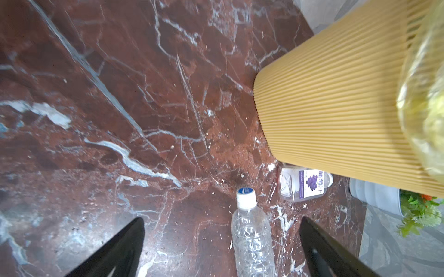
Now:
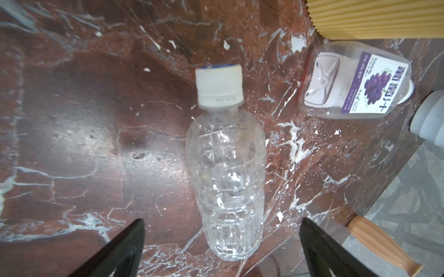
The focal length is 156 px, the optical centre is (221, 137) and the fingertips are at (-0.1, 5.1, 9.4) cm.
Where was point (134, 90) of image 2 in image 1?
[207, 203]
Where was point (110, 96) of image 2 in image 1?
[198, 208]
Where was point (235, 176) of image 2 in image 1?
[257, 242]
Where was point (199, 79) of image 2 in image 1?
[239, 198]
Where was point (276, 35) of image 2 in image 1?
[261, 166]
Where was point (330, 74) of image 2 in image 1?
[288, 181]
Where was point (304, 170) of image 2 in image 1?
[292, 235]
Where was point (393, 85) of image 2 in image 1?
[320, 179]
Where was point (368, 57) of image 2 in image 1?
[303, 172]
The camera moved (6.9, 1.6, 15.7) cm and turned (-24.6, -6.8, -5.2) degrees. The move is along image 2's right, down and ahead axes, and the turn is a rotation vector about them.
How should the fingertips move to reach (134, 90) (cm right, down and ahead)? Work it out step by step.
Same point in image 1: (207, 203)
Lens distortion: small
Without the rotation = (207, 203) rotated by (24.6, 6.8, 5.2) degrees = (224, 132)
Parallax in x = 224 − 134 = 90 px
Pixels from centre = 224 − 221 = 3 px
Depth = (focal length × move right − pixels from centre × move ahead) ÷ parallax = (156 × 6.9 − 3 × 15.7) ÷ 90 = (1076.4 − 47.1) ÷ 90 = 1029.3 ÷ 90 = 11.4 cm
Right of the camera = (x − centre x) × depth ÷ focal length = (134 − 221) × 11.4 ÷ 156 = -6.4 cm
Down from the camera = (y − centre y) × depth ÷ focal length = (90 − 137) × 11.4 ÷ 156 = -3.4 cm
Offset = (right, down, depth) − fingertips = (-6.4, -3.4, 11.4) − (-0.1, 5.1, 9.4) = (-6.3, -8.5, 2.0) cm
Would the fingertips close on that exact spot? no
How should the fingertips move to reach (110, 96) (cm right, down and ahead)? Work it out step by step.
Same point in image 1: (198, 208)
Lens distortion: small
Without the rotation = (198, 208) rotated by (24.6, 6.8, 5.2) degrees = (215, 135)
Parallax in x = 215 − 110 = 105 px
Pixels from centre = 215 − 221 = -6 px
Depth = (focal length × move right − pixels from centre × move ahead) ÷ parallax = (156 × 6.9 − (-6) × 15.7) ÷ 105 = (1076.4 − (-94.2)) ÷ 105 = 1170.6 ÷ 105 = 11.1 cm
Right of the camera = (x − centre x) × depth ÷ focal length = (110 − 221) × 11.1 ÷ 156 = -7.9 cm
Down from the camera = (y − centre y) × depth ÷ focal length = (96 − 137) × 11.1 ÷ 156 = -2.9 cm
Offset = (right, down, depth) − fingertips = (-7.9, -2.9, 11.1) − (-0.1, 5.1, 9.4) = (-7.8, -8.0, 1.7) cm
Would the fingertips close on that exact spot? no
